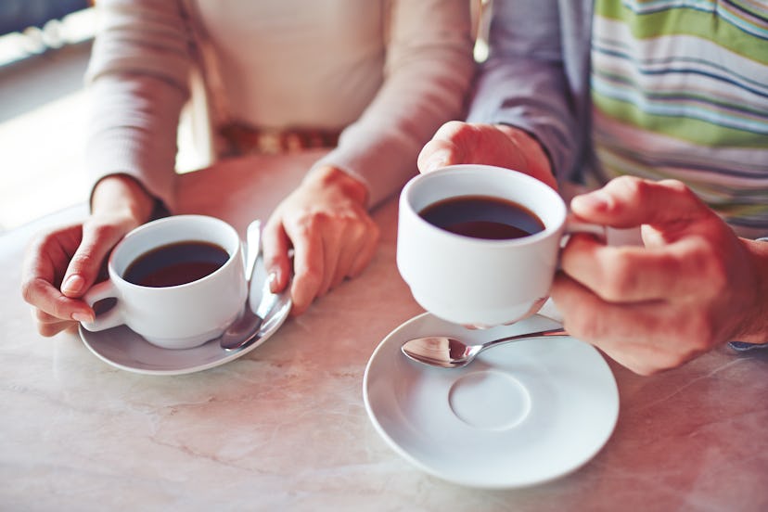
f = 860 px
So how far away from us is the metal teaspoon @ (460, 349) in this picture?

Depth: 52.6 centimetres.

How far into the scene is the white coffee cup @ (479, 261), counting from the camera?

42.0 centimetres or so.

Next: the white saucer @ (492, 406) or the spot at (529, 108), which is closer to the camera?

The white saucer @ (492, 406), by the look of it.

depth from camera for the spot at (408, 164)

Around 70.9 centimetres.

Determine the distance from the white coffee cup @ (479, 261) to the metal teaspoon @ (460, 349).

They're about 12.0 centimetres apart.

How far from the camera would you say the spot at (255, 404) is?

About 50.7 centimetres.

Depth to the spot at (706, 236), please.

Maybe 45.7 centimetres.

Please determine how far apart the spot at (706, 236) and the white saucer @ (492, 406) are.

It's about 15.1 centimetres.

